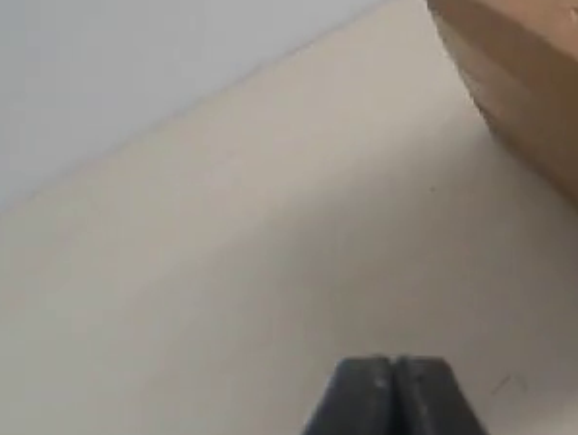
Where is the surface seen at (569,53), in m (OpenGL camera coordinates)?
(0.090, 0.053, -0.299)

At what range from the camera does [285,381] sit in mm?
412

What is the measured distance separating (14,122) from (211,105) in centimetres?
13.2

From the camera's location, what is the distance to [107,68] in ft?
2.192

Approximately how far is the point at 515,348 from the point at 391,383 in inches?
10.52

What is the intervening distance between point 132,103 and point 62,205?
86 millimetres

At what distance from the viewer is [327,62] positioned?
2.107 feet

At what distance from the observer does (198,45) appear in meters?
0.672

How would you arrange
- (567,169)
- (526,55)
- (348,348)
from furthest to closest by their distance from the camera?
(348,348)
(567,169)
(526,55)

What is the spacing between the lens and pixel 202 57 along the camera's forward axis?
67.7 centimetres

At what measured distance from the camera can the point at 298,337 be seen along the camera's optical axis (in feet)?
1.414

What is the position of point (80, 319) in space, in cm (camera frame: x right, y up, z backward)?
(-11.1, -5.5, -53.3)

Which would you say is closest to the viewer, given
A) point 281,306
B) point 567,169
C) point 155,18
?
point 567,169

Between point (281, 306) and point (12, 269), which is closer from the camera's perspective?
point (281, 306)

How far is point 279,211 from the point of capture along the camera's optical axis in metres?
0.523

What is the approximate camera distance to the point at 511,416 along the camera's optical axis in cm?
33.7

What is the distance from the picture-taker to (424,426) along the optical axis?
0.316 ft

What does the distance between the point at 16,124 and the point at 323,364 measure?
0.357m

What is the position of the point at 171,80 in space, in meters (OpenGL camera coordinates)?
(-0.083, 0.097, -0.682)

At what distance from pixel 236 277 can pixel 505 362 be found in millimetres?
175

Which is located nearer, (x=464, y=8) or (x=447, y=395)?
(x=447, y=395)

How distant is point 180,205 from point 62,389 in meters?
0.138

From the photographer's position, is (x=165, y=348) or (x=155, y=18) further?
(x=155, y=18)
